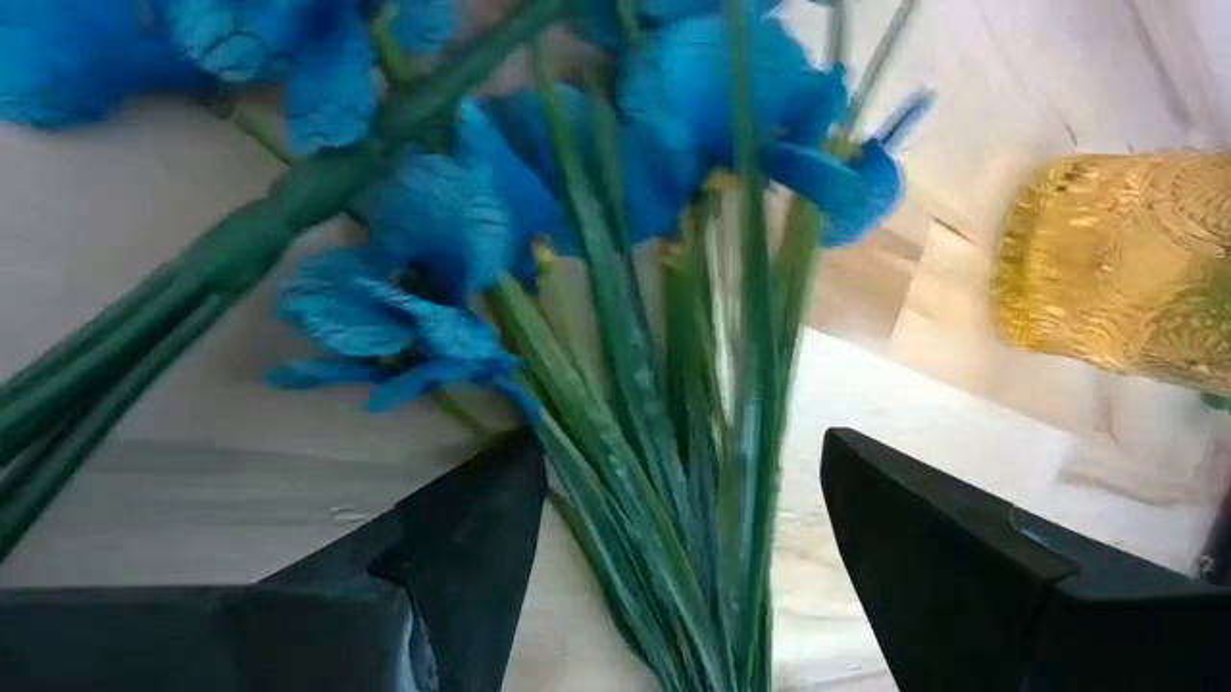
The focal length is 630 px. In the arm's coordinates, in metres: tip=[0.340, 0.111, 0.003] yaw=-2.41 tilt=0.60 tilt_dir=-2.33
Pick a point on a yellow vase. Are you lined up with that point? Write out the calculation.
Yellow vase: pixel (1112, 258)
Where the gripper would land, going straight down: (664, 451)
Error right in the picture ≈ 0.125 m
Error up in the picture ≈ 0.027 m
Picture right, in the arm's axes = (cos(yaw), sin(yaw)) = (cos(-2.41), sin(-2.41)) = (-0.744, -0.668)
Picture up, in the arm's axes = (-sin(yaw), cos(yaw)) = (0.668, -0.744)
Move = error right × picture right + error up × picture up = 0.125 × (-0.744, -0.668) + 0.027 × (0.668, -0.744) = (-0.075, -0.104) m
Target = tip + move = (0.340, 0.111) + (-0.075, -0.104) = (0.265, 0.007) m
Length of the move = √((-0.075)² + (-0.104)²) = 0.128 m
Lined up (within 0.02 m)? 0.128 ≥ 0.02, so no
